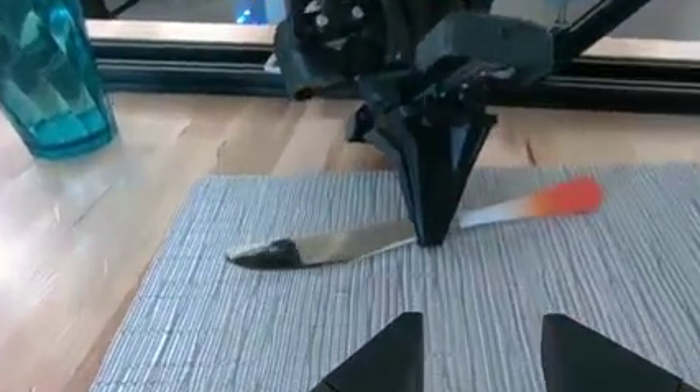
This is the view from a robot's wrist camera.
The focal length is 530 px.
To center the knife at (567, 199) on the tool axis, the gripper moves 3.1 in to the right and 1.3 in down.
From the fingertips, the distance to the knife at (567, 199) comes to 10.3 in.
